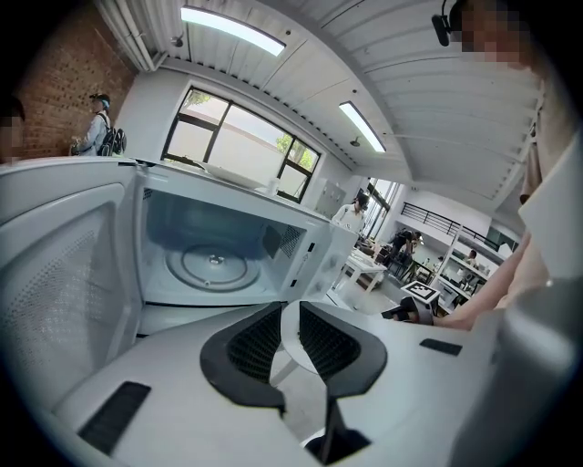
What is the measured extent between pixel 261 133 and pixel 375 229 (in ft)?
19.710

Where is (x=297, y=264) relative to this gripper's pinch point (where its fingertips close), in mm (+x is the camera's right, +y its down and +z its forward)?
(6, 10, 197)

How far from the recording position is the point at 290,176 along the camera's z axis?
357.0 cm

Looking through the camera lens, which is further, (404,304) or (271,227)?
(271,227)

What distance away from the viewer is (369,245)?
4629mm

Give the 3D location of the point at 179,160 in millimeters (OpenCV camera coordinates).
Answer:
(-2260, -1543, 2151)

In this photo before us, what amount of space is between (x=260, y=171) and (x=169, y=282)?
3.367 m

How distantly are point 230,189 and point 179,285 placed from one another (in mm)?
219

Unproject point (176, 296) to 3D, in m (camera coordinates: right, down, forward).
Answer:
(-0.217, 0.113, 0.204)

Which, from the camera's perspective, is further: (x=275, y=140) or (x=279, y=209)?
(x=275, y=140)

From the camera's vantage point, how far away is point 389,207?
18.550 feet

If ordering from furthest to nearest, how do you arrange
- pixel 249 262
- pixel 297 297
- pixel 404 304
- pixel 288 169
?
pixel 288 169 → pixel 249 262 → pixel 297 297 → pixel 404 304

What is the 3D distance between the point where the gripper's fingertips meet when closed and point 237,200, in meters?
0.158

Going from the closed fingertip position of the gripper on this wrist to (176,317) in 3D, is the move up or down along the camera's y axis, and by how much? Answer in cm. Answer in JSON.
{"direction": "down", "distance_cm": 10.5}

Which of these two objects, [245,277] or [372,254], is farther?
[372,254]

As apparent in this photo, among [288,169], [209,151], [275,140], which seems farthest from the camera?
[288,169]

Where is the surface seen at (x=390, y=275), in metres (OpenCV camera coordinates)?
(3.011, 1.190, 3.600)

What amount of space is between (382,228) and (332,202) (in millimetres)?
3870

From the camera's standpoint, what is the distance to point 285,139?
3002 millimetres

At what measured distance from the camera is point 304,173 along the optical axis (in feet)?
12.111

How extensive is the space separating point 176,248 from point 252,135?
333.4 cm

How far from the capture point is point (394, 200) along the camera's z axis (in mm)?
5492

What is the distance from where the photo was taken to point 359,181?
4.339 m

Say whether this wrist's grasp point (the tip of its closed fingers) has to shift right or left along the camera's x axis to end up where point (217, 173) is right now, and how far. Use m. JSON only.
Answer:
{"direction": "left", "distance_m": 0.124}

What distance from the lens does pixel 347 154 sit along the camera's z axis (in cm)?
347.6

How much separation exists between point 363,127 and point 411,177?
1870mm

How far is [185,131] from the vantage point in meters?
1.946
